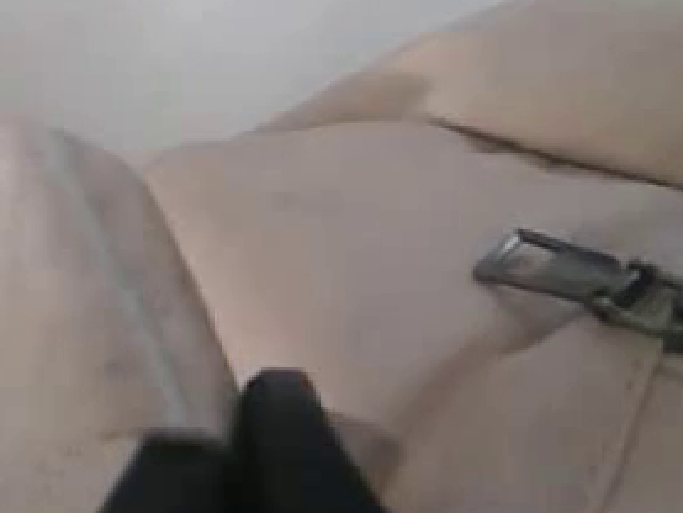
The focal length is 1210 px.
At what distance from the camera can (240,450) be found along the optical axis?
100 mm

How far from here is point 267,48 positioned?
1.624 feet

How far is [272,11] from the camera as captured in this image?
0.508 meters

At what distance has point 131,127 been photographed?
1.512 feet

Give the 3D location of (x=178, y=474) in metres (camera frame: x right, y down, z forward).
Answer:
(-0.013, 0.017, 0.095)

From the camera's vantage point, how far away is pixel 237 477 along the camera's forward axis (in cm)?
9.7

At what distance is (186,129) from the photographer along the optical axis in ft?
1.523

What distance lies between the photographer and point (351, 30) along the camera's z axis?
1.669 feet

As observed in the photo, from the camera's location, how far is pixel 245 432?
102 mm

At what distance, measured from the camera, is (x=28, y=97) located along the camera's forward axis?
1.512 ft
